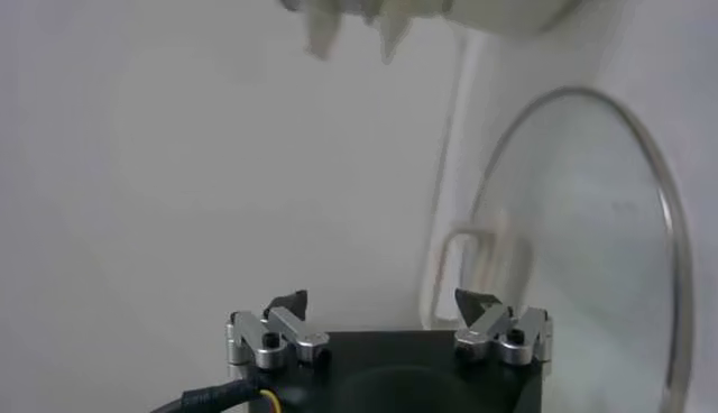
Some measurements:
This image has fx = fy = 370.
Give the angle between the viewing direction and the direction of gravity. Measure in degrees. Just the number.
90

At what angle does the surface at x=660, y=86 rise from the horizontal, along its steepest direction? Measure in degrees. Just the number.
0

